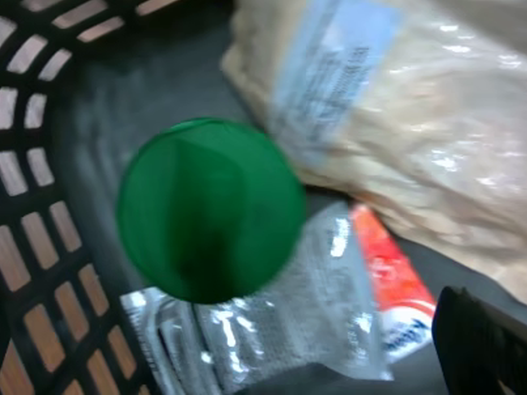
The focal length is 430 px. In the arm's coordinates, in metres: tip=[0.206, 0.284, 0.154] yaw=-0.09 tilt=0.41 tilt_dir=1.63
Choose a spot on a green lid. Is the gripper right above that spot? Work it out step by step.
Green lid: pixel (212, 213)
Going straight down, the gripper lands at: (230, 250)
Gap right in the picture ~ -0.006 m
Gap up in the picture ~ 0.012 m
Picture right, in the arm's axes = (cos(yaw), sin(yaw)) = (cos(-0.09), sin(-0.09)) = (0.996, -0.090)
Picture up, in the arm's axes = (-sin(yaw), cos(yaw)) = (0.090, 0.996)
Move = gap right * picture right + gap up * picture up = -0.006 * (0.996, -0.090) + 0.012 * (0.090, 0.996) = (-0.005, 0.012) m
Goal = tip + move = (0.206, 0.284) + (-0.005, 0.012) = (0.201, 0.296) m
Distance to move = sqrt((-0.005)**2 + 0.012**2) = 0.013 m
Lined up (within 0.02 m)? 0.013 < 0.02, so yes
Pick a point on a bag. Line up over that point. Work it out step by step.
Bag: pixel (433, 60)
Going straight down, the gripper lands at: (230, 250)
Gap right in the picture ~ 0.071 m
Gap up in the picture ~ 0.067 m
Picture right, in the arm's axes = (cos(yaw), sin(yaw)) = (cos(-0.09), sin(-0.09)) = (0.996, -0.090)
Picture up, in the arm's axes = (-sin(yaw), cos(yaw)) = (0.090, 0.996)
Move = gap right * picture right + gap up * picture up = 0.071 * (0.996, -0.090) + 0.067 * (0.090, 0.996) = (0.077, 0.060) m
Goal = tip + move = (0.206, 0.284) + (0.077, 0.060) = (0.283, 0.344) m
Distance to move = sqrt(0.077**2 + 0.060**2) = 0.098 m
Lined up before moving (within 0.02 m)? 0.098 >= 0.02, so no
